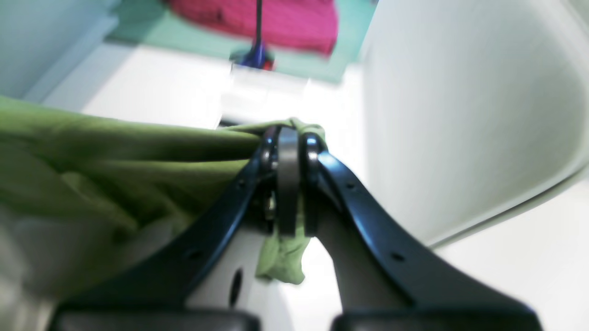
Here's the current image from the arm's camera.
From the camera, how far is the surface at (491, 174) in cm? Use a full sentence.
The surface at (491, 174) lies at roughly 30.3cm from the camera.
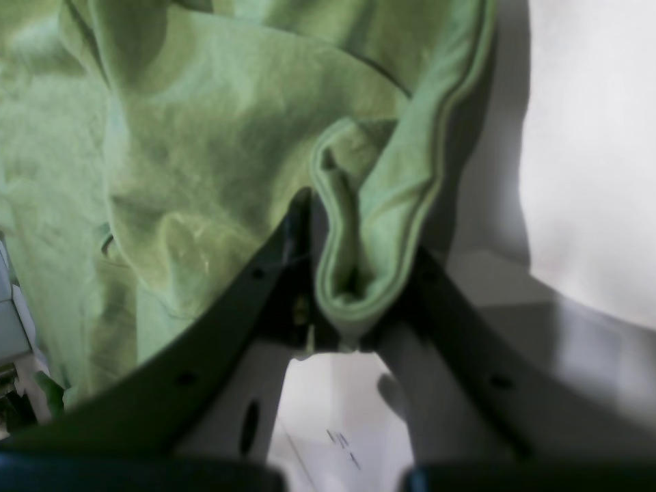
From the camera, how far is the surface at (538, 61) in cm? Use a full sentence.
The surface at (538, 61) lies at roughly 8.7cm from the camera.
